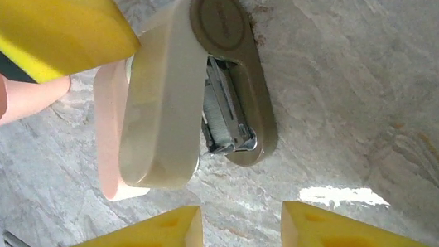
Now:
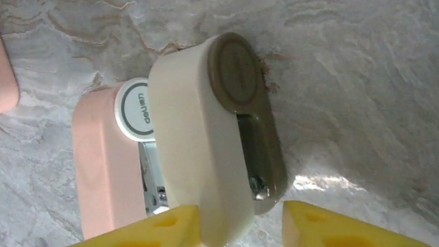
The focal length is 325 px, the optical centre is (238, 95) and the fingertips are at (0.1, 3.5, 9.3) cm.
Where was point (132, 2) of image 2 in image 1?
out of view
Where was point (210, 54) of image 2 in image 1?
[192, 1]
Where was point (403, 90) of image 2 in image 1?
[373, 22]
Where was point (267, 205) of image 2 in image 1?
[258, 156]
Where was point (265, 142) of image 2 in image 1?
[251, 90]
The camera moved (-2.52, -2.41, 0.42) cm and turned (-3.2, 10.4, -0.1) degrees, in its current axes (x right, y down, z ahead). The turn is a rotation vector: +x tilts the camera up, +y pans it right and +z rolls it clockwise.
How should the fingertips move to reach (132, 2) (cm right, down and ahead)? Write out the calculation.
In image 1: out of view, so can't triangulate
Depth ≈ 13.9 cm
Right of the camera = (x − centre x) × depth ÷ focal length = (132 − 238) × 13.9 ÷ 325 = -4.5 cm
Down from the camera = (y − centre y) × depth ÷ focal length = (2 − 95) × 13.9 ÷ 325 = -4.0 cm
From the fingertips = (right, down, depth) − fingertips = (-4.5, -4.0, 13.9) − (0.1, 3.5, 9.3) = (-4.6, -7.5, 4.6) cm
Is that point where the fingertips would close? no
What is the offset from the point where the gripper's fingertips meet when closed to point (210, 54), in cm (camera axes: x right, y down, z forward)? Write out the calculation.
In image 1: (192, 1)
Lens distortion: small
Corrected for the turn = (192, 1) rotated by (3.2, -10.4, 0.1) degrees = (128, -24)
Disparity in x = 128 − 210 = -82 px
Pixels from centre = 128 − 238 = -110 px
Depth = (focal length × move right − pixels from centre × move ahead) ÷ disparity = (325 × (-2.52) − (-110) × 0.42) ÷ (-82) = (-819 − (-46.2)) ÷ (-82) = -772.8 ÷ (-82) = 9.4 cm
Right of the camera = (x − centre x) × depth ÷ focal length = (210 − 238) × 9.4 ÷ 325 = -0.8 cm
Down from the camera = (y − centre y) × depth ÷ focal length = (54 − 95) × 9.4 ÷ 325 = -1.2 cm
From the fingertips = (right, down, depth) − fingertips = (-0.8, -1.2, 9.4) − (0.1, 3.5, 9.3) = (-0.9, -4.7, 0.1) cm
Is that point where the fingertips would close? no
